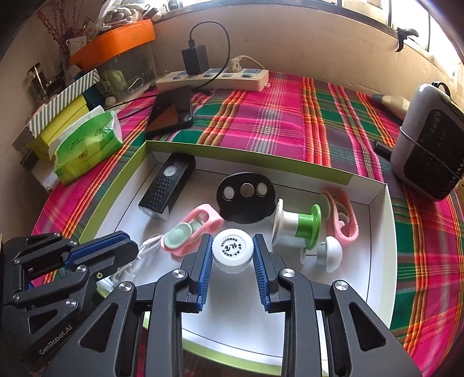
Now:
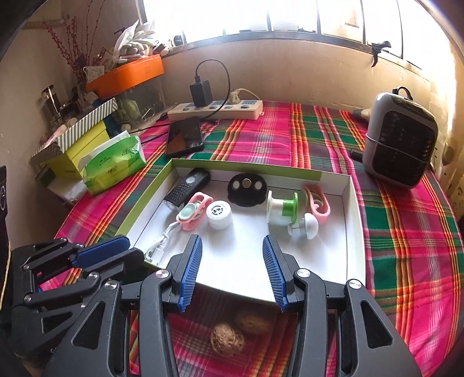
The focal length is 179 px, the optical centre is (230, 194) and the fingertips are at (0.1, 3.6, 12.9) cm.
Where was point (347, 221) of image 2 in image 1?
[375, 243]
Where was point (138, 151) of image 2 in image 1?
[112, 130]
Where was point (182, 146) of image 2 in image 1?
[174, 119]
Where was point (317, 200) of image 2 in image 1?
[342, 214]
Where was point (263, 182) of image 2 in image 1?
[269, 184]
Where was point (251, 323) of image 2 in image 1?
out of view
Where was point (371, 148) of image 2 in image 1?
[405, 147]
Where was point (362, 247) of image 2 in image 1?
[394, 282]
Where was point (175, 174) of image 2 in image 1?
[151, 160]
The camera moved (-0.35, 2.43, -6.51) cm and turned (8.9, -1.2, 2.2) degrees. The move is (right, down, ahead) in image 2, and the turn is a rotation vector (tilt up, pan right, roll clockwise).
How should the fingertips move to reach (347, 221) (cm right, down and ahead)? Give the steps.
Match in image 1: (375, 243)
Lens distortion: too large to triangulate
Depth by eye ≈ 16.5 cm
Right of the camera ≈ 12.9 cm
Down from the camera ≈ 3.0 cm
From the fingertips = (right, down, depth) − fingertips = (12.9, 3.0, 16.5) − (0.1, 3.6, 12.9) = (12.8, -0.6, 3.6) cm
Would closing now pinch that exact spot? no
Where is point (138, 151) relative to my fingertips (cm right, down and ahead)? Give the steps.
Match in image 1: (112, 130)
Lens distortion: too large to triangulate
Depth by eye ≈ 28.4 cm
Right of the camera ≈ -16.6 cm
Down from the camera ≈ -7.8 cm
From the fingertips = (right, down, depth) − fingertips = (-16.6, -7.8, 28.4) − (0.1, 3.6, 12.9) = (-16.7, -11.4, 15.5) cm
Would closing now pinch that exact spot? no
